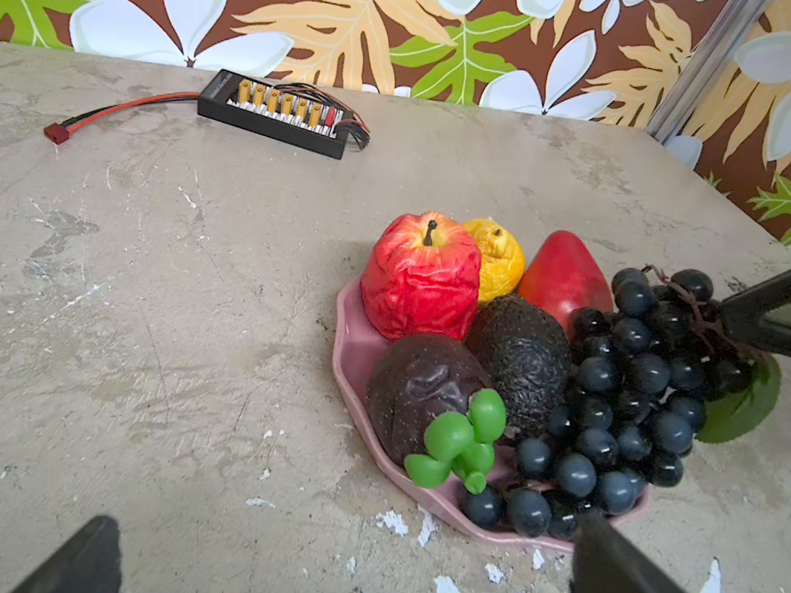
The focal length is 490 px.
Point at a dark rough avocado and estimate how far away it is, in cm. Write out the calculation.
Location: (518, 341)
Endpoints: (494, 300), (553, 408)
Size in the image = sqrt((553 - 494)^2 + (408 - 300)^2) = 123 px
Actual size ≈ 6.1 cm
Distance = focal length * actual size / size in the image = 490 * 6.1 / 123 = 24.3 cm
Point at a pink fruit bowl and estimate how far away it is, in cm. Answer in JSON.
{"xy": [361, 344], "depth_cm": 29.1}
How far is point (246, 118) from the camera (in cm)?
45.0
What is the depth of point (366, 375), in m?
0.278
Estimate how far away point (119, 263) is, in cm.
30.6
